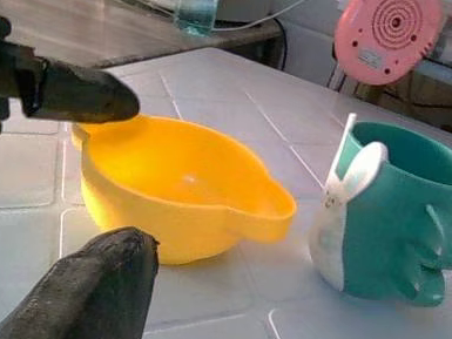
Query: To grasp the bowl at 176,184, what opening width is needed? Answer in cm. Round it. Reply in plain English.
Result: The estimated width of the bowl at 176,184 is 11cm.
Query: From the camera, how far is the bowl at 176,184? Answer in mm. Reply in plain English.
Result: The bowl at 176,184 lies at roughly 323mm from the camera.
